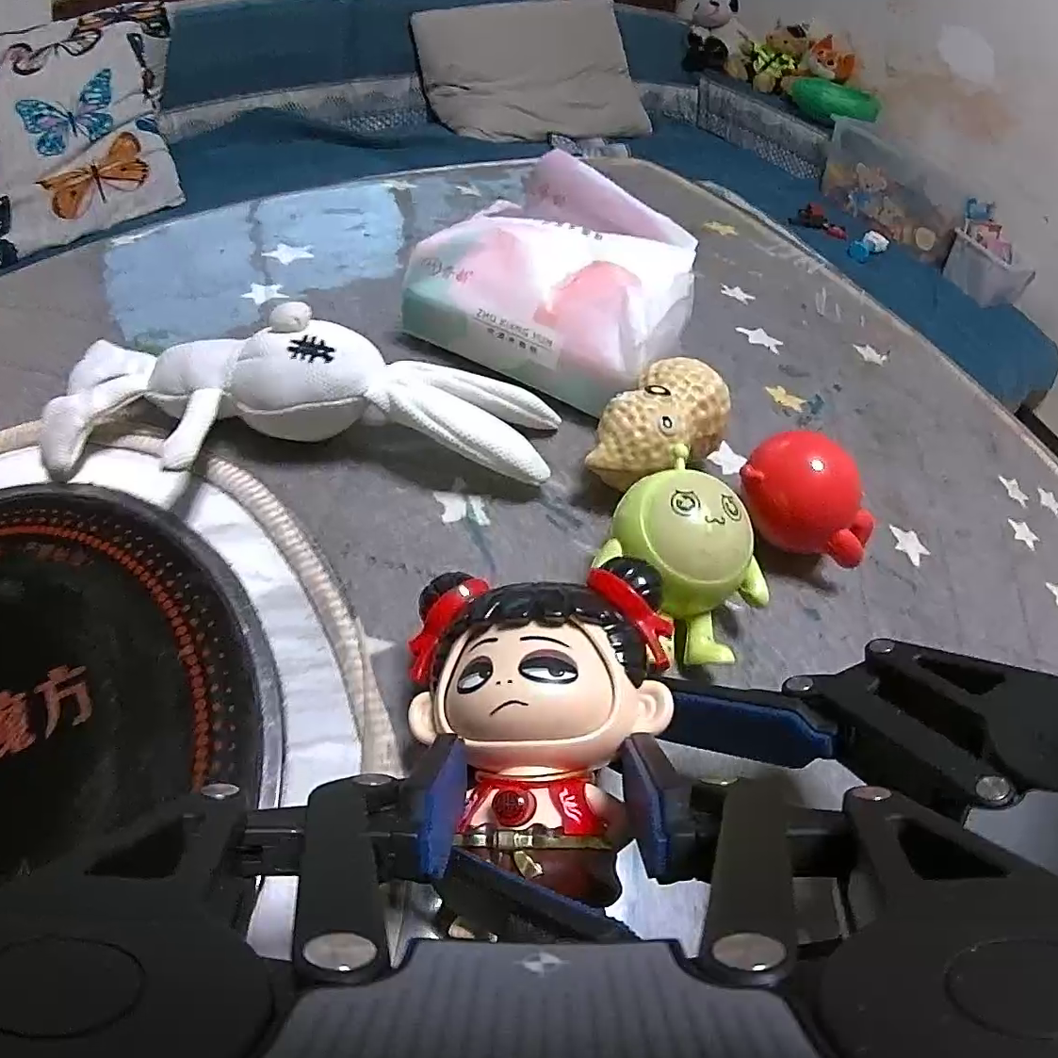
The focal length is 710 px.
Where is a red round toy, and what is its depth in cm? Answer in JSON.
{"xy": [805, 495], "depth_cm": 24.8}
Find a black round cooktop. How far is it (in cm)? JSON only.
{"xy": [52, 674], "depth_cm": 19.7}
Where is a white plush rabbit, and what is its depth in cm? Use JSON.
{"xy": [297, 382], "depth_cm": 23.8}
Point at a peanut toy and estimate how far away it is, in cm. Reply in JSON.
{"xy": [664, 419], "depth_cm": 25.2}
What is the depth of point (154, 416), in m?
0.271
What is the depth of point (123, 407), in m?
0.269
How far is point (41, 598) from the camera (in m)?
0.212
